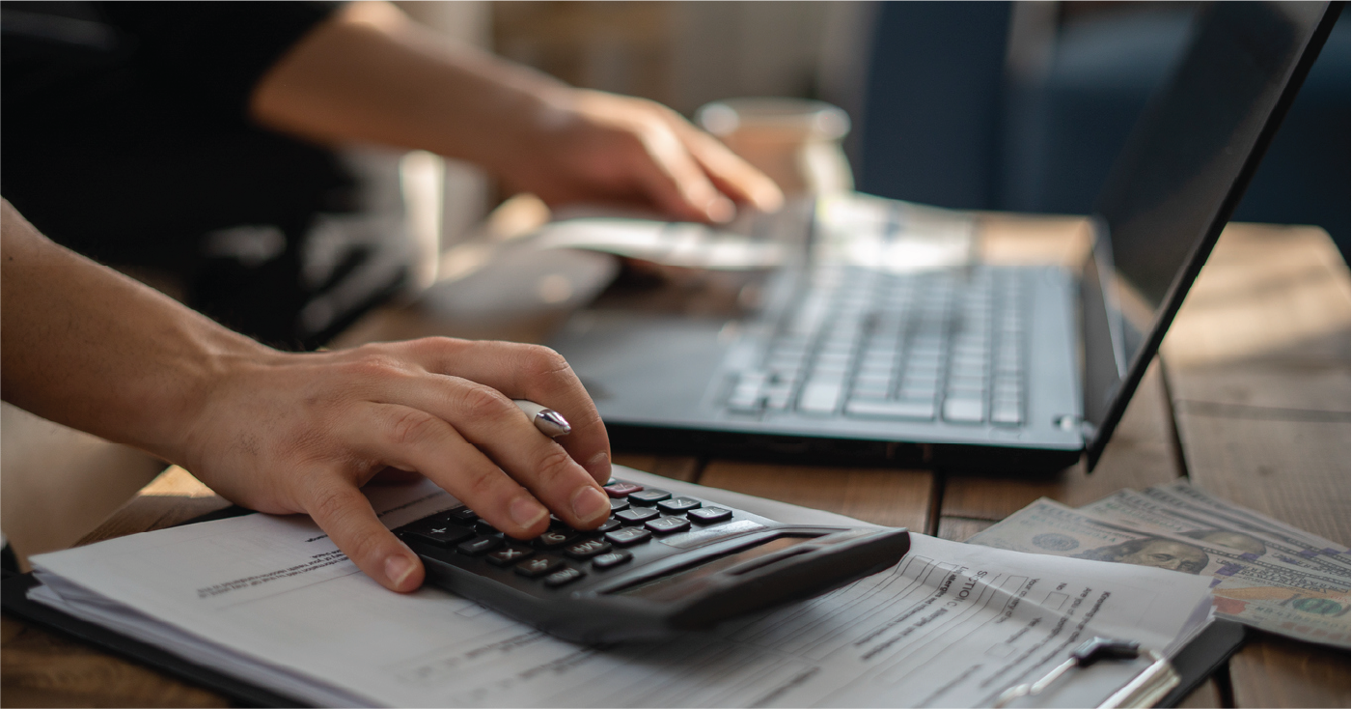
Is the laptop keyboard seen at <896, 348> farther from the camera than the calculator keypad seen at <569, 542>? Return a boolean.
True

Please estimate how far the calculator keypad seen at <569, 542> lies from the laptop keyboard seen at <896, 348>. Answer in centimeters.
About 31.8 centimeters

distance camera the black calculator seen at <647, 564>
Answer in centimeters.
About 47.5 centimeters

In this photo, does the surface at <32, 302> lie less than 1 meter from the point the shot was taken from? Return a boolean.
True

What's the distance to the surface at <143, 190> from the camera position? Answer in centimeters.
About 100.1 centimeters

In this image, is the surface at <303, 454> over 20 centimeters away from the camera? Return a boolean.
True

